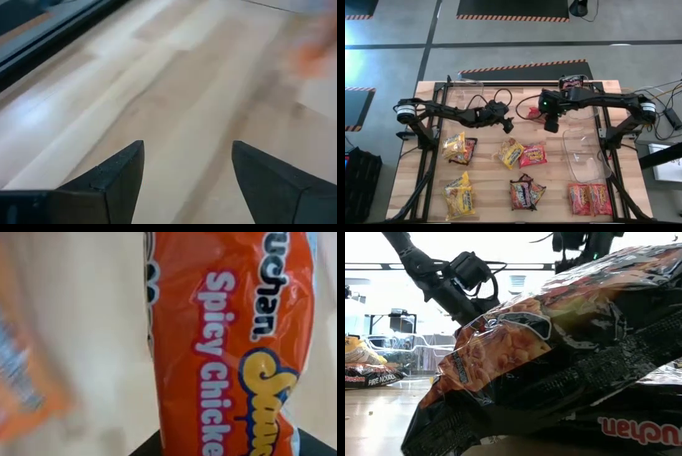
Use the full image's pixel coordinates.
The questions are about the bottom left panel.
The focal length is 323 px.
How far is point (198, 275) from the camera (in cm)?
5.7
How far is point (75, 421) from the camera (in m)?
0.246
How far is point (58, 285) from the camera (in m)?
0.239
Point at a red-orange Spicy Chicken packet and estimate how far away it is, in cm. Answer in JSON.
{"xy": [231, 352], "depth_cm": 6.0}
